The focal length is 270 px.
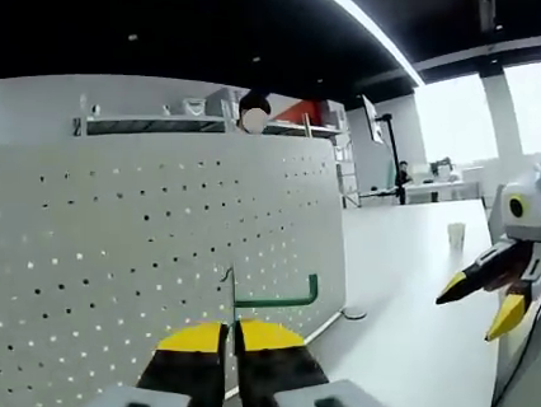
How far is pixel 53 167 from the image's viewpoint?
18.6 centimetres

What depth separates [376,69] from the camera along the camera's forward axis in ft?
13.400

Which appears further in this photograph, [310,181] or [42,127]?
[42,127]

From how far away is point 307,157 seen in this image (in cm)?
47.1

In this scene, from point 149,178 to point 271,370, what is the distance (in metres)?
0.244

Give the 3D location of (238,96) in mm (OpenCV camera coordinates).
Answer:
(-351, -1253, 2952)

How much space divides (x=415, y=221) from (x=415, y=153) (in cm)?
443.7

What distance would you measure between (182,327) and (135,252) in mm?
107

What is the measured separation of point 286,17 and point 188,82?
1.473 meters

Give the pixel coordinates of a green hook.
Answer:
(281, 303)

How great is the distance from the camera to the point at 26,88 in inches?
63.88

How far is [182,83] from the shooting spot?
297.6 cm

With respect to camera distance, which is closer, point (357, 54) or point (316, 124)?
point (357, 54)

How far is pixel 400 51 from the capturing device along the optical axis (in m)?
3.136

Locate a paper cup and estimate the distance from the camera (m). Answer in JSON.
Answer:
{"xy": [455, 232], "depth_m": 0.746}

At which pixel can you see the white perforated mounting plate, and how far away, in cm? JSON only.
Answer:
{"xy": [95, 255], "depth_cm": 21.4}

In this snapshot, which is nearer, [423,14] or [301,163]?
[301,163]

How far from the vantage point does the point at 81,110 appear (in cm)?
166.6

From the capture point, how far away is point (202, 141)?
0.312 metres

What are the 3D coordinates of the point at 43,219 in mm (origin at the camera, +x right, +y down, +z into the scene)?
(-201, 16, 178)
